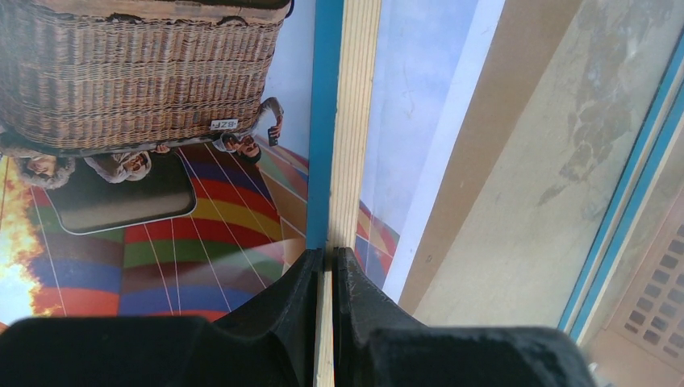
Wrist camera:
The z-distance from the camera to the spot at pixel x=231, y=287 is 0.153 m.
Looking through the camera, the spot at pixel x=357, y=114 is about 0.131 m away.
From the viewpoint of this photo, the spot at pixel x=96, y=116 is 0.106 m away.
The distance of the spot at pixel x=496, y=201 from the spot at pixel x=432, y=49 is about 0.121 m.
